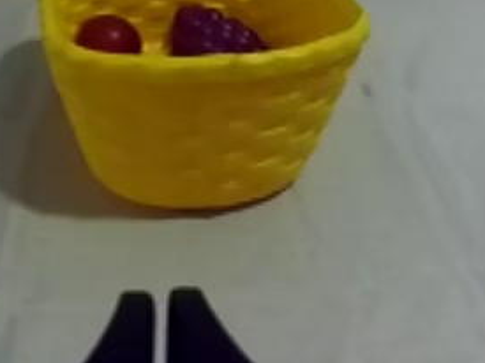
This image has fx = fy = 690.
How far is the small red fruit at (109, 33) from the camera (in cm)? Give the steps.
True size ≈ 4.5 cm
Edges: (78, 33), (138, 33)
Size in the image = 138 − 78 = 60 px
Distance from the camera = focal length × true size ÷ size in the image = 690 × 4.5 ÷ 60 = 51.8 cm
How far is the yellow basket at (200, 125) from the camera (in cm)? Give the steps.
True size ≈ 16.1 cm
Edges: (50, 62), (353, 62)
Size in the image = 353 − 50 = 303 px
Distance from the camera = focal length × true size ÷ size in the image = 690 × 16.1 ÷ 303 = 36.7 cm
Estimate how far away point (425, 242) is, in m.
0.363
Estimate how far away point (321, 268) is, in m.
0.356
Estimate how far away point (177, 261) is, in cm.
36.9
